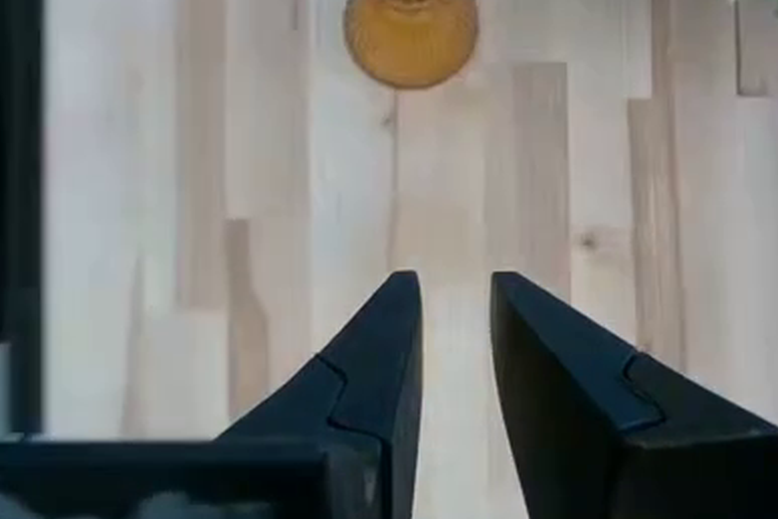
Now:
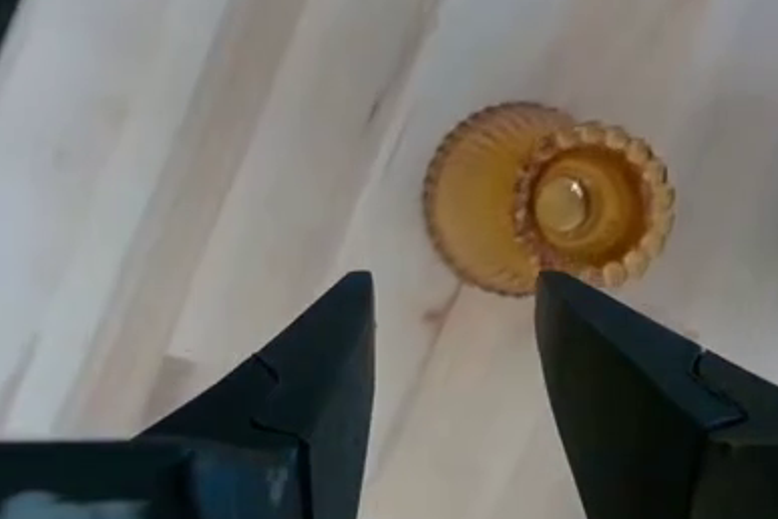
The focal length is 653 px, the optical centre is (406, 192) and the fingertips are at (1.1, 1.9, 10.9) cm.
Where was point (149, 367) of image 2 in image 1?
[219, 233]
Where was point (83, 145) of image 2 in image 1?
[121, 109]
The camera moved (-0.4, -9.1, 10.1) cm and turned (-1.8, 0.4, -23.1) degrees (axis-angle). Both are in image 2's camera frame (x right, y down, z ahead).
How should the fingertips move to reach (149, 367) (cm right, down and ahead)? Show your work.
Match in image 1: (219, 233)
Lens distortion: small
With the camera's turn undone = (219, 233) rotated by (1.8, -0.4, 23.1) degrees = (217, 135)
Disparity in y = 135 - 367 = -232 px
Pixels from centre = 135 - 192 = -57 px
Depth = (focal length * move down - pixels from centre * move ahead) / disparity = (653 * (-9.1) - (-57) * 10.1) / (-232) = (-5942.3 - (-575.7)) / (-232) = -5366.6 / (-232) = 23.1 cm
Right of the camera = (x - centre x) * depth / focal length = (149 - 406) * 23.1 / 653 = -9.1 cm
Down from the camera = (y - centre y) * depth / focal length = (367 - 192) * 23.1 / 653 = 6.2 cm
From the fingertips = (right, down, depth) - fingertips = (-9.1, 6.2, 23.1) - (1.1, 1.9, 10.9) = (-10.2, 4.3, 12.2) cm
Would the fingertips close on that exact spot? no
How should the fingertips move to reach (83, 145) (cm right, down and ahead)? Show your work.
Match in image 1: (121, 109)
Lens distortion: small
With the camera's turn undone = (121, 109) rotated by (1.8, -0.4, 23.1) degrees = (174, -19)
Disparity in y = -19 - 145 = -164 px
Pixels from centre = -19 - 192 = -211 px
Depth = (focal length * move down - pixels from centre * move ahead) / disparity = (653 * (-9.1) - (-211) * 10.1) / (-164) = (-5942.3 - (-2131.1)) / (-164) = -3811.2 / (-164) = 23.2 cm
Right of the camera = (x - centre x) * depth / focal length = (83 - 406) * 23.2 / 653 = -11.5 cm
Down from the camera = (y - centre y) * depth / focal length = (145 - 192) * 23.2 / 653 = -1.7 cm
From the fingertips = (right, down, depth) - fingertips = (-11.5, -1.7, 23.2) - (1.1, 1.9, 10.9) = (-12.6, -3.6, 12.3) cm
Would the fingertips close on that exact spot? no
